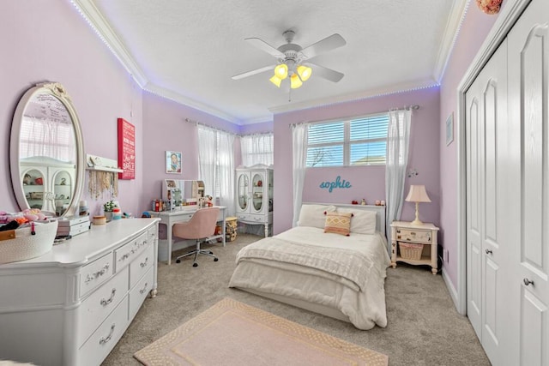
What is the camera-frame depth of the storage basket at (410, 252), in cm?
336.1
